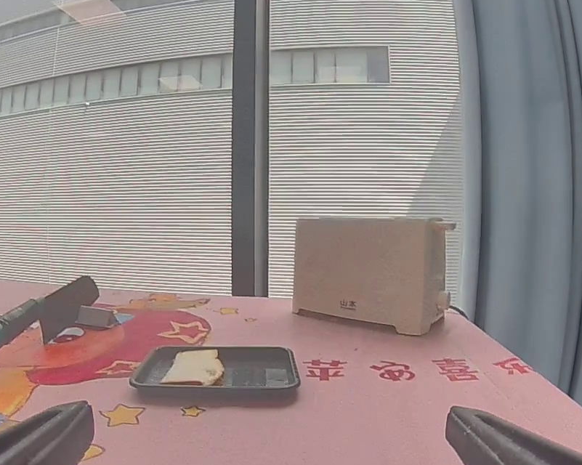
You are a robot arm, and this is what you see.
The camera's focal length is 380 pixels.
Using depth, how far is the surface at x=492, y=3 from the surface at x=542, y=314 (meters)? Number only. 0.684
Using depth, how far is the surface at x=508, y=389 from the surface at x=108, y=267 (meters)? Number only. 1.091
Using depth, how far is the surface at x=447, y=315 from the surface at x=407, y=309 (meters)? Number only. 0.111
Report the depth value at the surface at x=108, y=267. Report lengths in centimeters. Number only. 109.2
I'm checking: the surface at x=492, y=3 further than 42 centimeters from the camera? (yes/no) yes
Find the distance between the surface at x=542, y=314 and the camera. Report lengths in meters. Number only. 0.660
